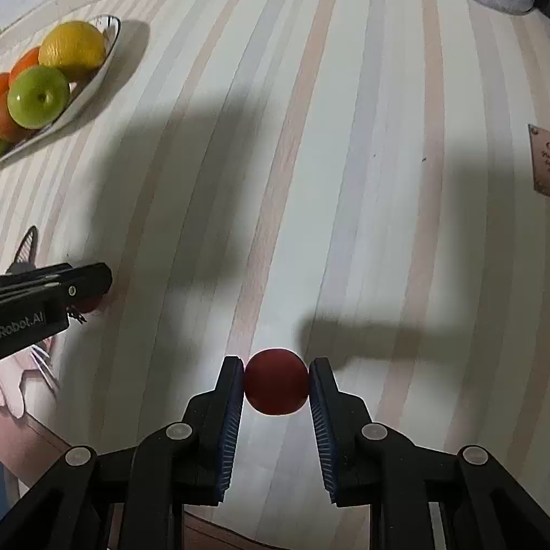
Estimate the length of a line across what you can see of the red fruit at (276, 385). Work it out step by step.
Actual span ≈ 2.6 cm
Edges: (276, 348), (276, 416)
Apparent span = 416 − 348 = 68 px
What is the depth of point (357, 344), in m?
0.17
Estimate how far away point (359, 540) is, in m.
0.15
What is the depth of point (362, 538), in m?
0.15
